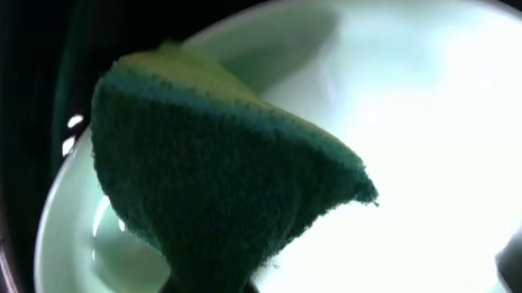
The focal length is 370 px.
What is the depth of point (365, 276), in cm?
15.0
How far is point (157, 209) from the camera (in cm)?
8.1
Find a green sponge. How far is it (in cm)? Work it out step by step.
Location: (223, 173)
Opposite edges: (98, 85), (272, 254)
Span in the image = √((272 - 98)² + (254 - 85)²) = 243 px
Actual span ≈ 5.5 cm
Distance = focal length × actual span / span in the image = 370 × 5.5 / 243 = 8.4 cm
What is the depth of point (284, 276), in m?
0.144
